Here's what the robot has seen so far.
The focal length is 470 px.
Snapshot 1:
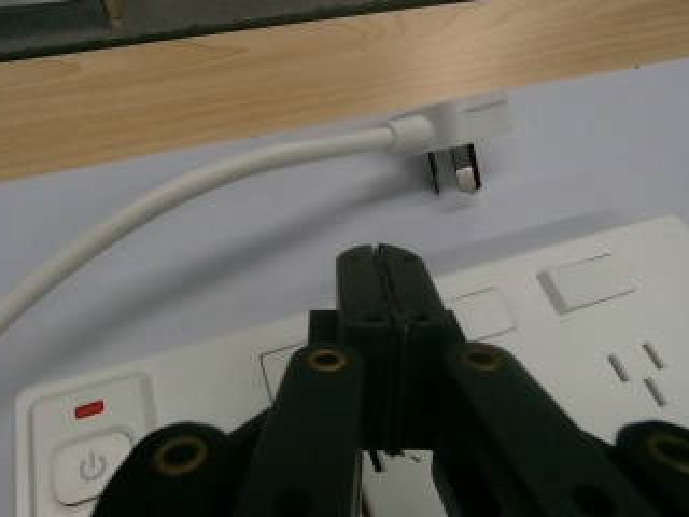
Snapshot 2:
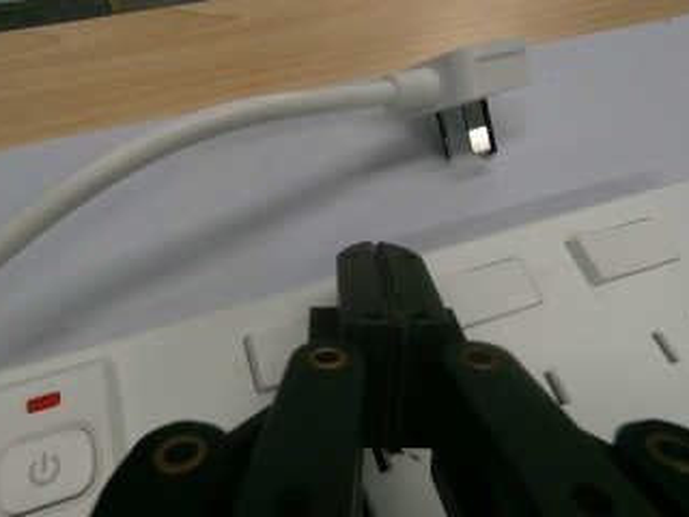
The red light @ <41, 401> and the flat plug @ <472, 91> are 14.1 centimeters apart.
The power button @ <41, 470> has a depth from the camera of 8.9 centimeters.
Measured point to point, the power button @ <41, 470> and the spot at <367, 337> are 7.1 centimeters apart.
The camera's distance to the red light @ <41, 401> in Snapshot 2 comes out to 9.6 centimeters.
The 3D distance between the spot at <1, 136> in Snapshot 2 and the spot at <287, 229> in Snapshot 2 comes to 13.8 centimeters.
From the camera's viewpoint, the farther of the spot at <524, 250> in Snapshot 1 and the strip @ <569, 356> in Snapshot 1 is the spot at <524, 250> in Snapshot 1.
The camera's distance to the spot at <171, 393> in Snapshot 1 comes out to 11.9 centimeters.
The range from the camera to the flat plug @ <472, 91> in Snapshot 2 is 14.5 centimeters.
